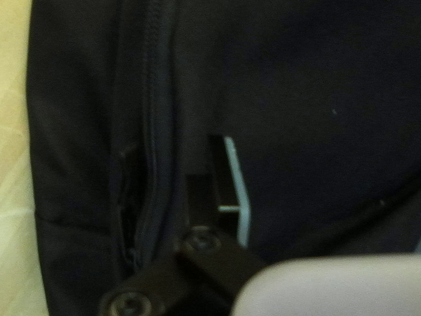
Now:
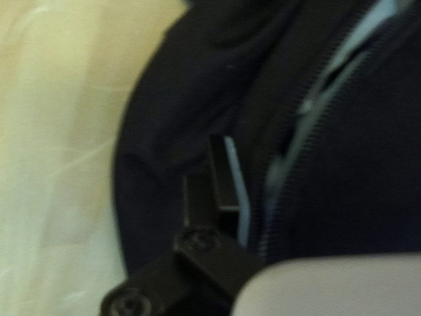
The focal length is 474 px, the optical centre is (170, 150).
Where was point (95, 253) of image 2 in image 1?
[2, 10]
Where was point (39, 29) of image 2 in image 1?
out of view
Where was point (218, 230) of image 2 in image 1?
on the gripper
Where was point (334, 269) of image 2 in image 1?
on the gripper
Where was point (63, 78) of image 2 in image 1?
out of view
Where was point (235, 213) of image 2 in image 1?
on the gripper
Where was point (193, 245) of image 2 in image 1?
on the gripper
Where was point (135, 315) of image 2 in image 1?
on the gripper
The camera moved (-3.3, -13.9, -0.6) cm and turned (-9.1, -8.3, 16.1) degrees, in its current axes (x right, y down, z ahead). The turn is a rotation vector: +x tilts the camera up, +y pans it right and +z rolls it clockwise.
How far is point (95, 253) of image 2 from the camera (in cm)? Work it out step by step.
Same point in image 1: (2, 10)
Lens distortion: small
With the camera's turn undone = (2, 10) rotated by (9.1, 8.3, -16.1) degrees = (26, -23)
Parallax in y = -23 - 253 = -276 px
Pixels from centre = -23 - 150 = -173 px
Depth = (focal length * move down - pixels from centre * move ahead) / parallax = (474 * (-13.9) - (-173) * (-0.6)) / (-276) = (-6588.6 - 103.8) / (-276) = -6692.4 / (-276) = 24.2 cm
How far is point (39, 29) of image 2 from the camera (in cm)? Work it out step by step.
Same point in image 1: out of view, so can't triangulate
Depth by eye ≈ 17.9 cm
